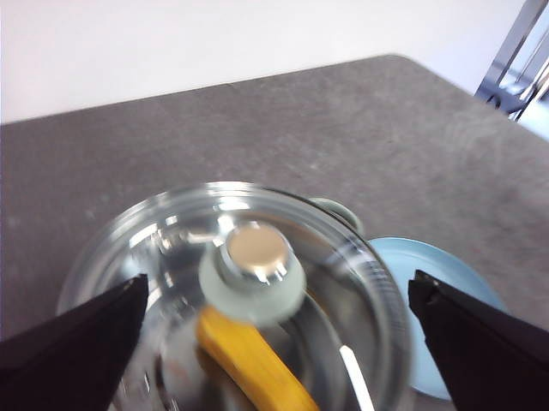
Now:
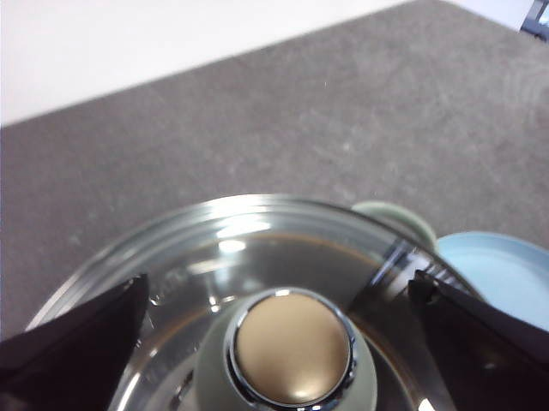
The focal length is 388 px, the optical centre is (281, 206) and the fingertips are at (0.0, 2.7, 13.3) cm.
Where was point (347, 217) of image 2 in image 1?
[305, 206]
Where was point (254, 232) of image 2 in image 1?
[237, 210]
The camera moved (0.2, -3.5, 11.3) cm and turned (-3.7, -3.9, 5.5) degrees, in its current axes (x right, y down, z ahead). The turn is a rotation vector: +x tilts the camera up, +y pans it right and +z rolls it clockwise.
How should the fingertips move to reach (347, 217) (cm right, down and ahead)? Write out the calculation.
In image 1: (305, 206)
Lens distortion: small
With the camera's turn undone = (305, 206) rotated by (3.7, 3.9, -5.5) degrees = (330, 177)
Shift in y = 177 - 217 = -40 px
Pixels from centre = 177 - 206 = -29 px
Depth = (focal length · move down - pixels from centre · move ahead) / shift = (388 · (-3.5) - (-29) · 11.3) / (-40) = (-1358 - (-327.7)) / (-40) = -1030.3 / (-40) = 25.8 cm
Right of the camera = (x - centre x) · depth / focal length = (347 - 281) · 25.8 / 388 = 4.4 cm
Down from the camera = (y - centre y) · depth / focal length = (217 - 206) · 25.8 / 388 = 0.7 cm
From the fingertips = (right, down, depth) - fingertips = (4.4, 0.7, 25.8) - (0.0, 2.7, 13.3) = (4.4, -2.0, 12.5) cm
Would the fingertips close on that exact spot? no
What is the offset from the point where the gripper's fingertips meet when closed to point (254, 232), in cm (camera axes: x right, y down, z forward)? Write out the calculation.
In image 1: (237, 210)
Lens distortion: small
With the camera's turn undone = (237, 210) rotated by (3.7, 3.9, -5.5) degrees = (263, 188)
Shift in y = 188 - 232 = -44 px
Pixels from centre = 188 - 206 = -18 px
Depth = (focal length · move down - pixels from centre · move ahead) / shift = (388 · (-3.5) - (-18) · 11.3) / (-44) = (-1358 - (-203.4)) / (-44) = -1154.6 / (-44) = 26.2 cm
Right of the camera = (x - centre x) · depth / focal length = (254 - 281) · 26.2 / 388 = -1.8 cm
Down from the camera = (y - centre y) · depth / focal length = (232 - 206) · 26.2 / 388 = 1.8 cm
From the fingertips = (right, down, depth) - fingertips = (-1.8, 1.8, 26.2) - (0.0, 2.7, 13.3) = (-1.8, -0.9, 12.9) cm
Would the fingertips close on that exact spot? no
